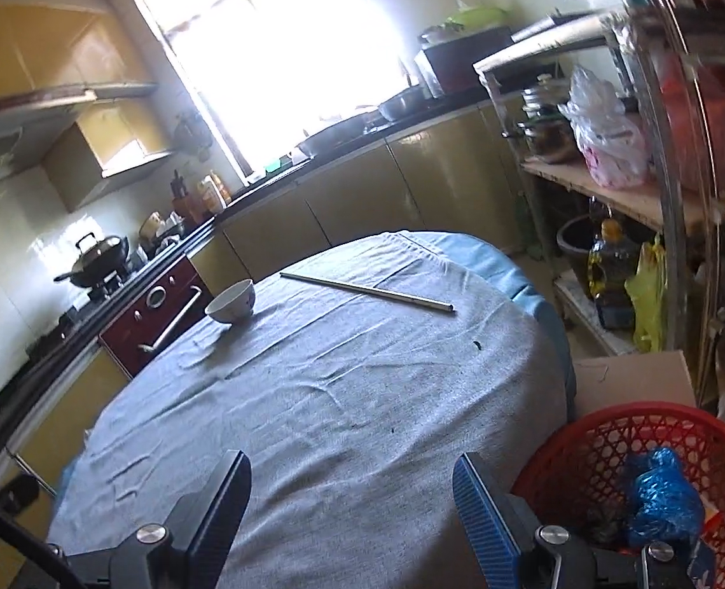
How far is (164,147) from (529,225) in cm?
199.2

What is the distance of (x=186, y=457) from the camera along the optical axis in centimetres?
43.2

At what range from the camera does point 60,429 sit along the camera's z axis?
66.2 centimetres

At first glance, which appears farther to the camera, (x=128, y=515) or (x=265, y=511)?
(x=128, y=515)

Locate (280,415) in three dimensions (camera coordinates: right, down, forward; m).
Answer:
(-0.094, 0.138, 0.426)

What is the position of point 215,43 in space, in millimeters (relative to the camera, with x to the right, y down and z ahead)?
(-841, -1553, 1885)

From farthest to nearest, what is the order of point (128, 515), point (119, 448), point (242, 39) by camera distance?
point (242, 39)
point (119, 448)
point (128, 515)

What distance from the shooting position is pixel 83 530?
38.0 centimetres

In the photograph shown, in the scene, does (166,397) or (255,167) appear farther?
(255,167)

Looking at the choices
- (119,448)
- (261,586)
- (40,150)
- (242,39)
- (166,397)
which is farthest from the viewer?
(242,39)

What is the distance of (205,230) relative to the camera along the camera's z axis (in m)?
1.634

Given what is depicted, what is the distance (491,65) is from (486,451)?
91.1 centimetres

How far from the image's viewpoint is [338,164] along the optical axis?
1.623 meters

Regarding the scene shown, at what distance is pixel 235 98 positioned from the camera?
2065mm

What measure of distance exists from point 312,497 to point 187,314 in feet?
3.743

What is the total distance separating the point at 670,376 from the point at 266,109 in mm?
2312

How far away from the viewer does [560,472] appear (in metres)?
0.286

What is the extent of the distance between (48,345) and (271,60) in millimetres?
1898

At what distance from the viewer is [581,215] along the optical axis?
1.121 meters

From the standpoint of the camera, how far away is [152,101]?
195.5 cm

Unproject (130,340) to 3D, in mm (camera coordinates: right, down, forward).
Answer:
(-676, 114, 993)

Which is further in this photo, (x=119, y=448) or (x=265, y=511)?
(x=119, y=448)

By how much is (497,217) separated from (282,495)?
1583 millimetres
